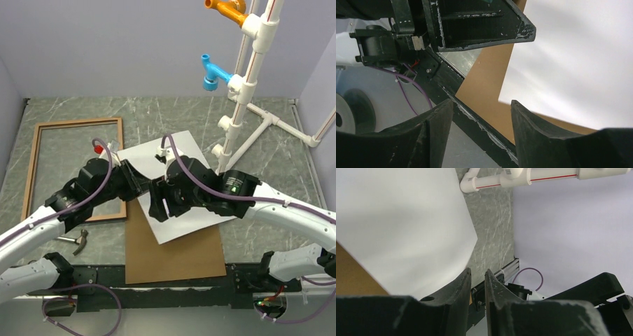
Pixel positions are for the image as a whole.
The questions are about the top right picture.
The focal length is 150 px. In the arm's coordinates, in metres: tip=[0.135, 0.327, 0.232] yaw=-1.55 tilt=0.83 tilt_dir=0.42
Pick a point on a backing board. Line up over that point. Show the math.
Backing board: at (486, 84)
Going straight down, the gripper lands at: (521, 80)
Error right in the picture ≈ -0.086 m
Error up in the picture ≈ -0.012 m
Picture right, in the arm's axes = (cos(yaw), sin(yaw)) = (cos(-1.55), sin(-1.55)) = (0.021, -1.000)
Picture up, in the arm's axes = (-sin(yaw), cos(yaw)) = (1.000, 0.021)
Move = error right × picture right + error up × picture up = -0.086 × (0.021, -1.000) + (-0.012) × (1.000, 0.021) = (-0.014, 0.086) m
New position = tip + move = (0.135, 0.327) + (-0.014, 0.086) = (0.121, 0.413) m
Length of the move = √((-0.014)² + 0.086²) = 0.087 m
Lined up before moving (within 0.02 m)? 0.087 ≥ 0.02, so no
